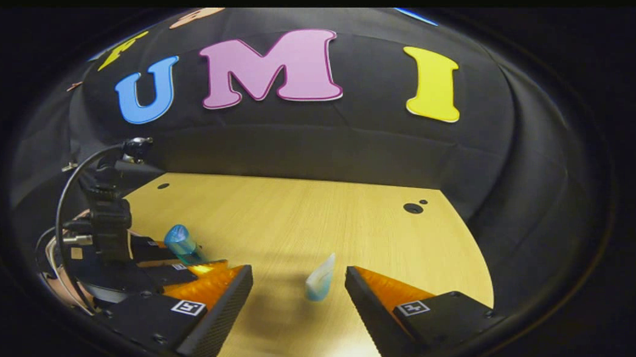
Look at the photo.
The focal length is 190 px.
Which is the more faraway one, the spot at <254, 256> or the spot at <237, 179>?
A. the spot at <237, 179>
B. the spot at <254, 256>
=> A
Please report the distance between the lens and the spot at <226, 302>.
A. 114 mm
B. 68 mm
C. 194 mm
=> B
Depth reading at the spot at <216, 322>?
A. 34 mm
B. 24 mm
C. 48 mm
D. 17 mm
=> C
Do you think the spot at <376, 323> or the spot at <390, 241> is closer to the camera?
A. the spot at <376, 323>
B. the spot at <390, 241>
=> A
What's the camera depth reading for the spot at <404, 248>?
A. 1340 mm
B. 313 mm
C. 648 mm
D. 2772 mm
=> B
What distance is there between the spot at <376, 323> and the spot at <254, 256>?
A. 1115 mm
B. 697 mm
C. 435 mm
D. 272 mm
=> D
